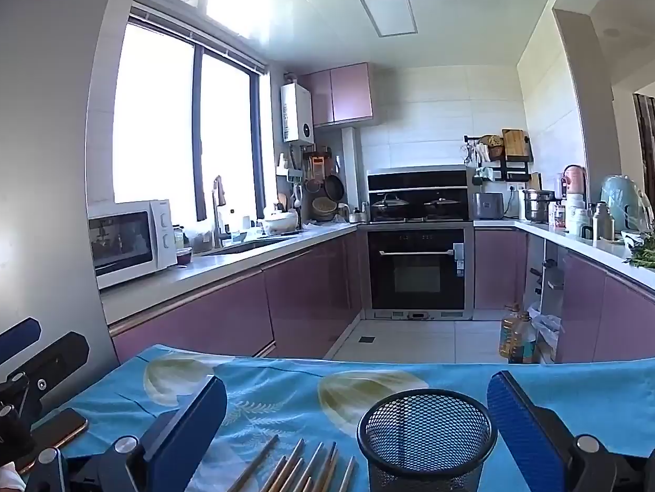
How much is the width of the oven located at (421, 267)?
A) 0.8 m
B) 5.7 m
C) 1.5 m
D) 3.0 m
A
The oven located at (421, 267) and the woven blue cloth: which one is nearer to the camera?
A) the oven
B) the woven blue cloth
B
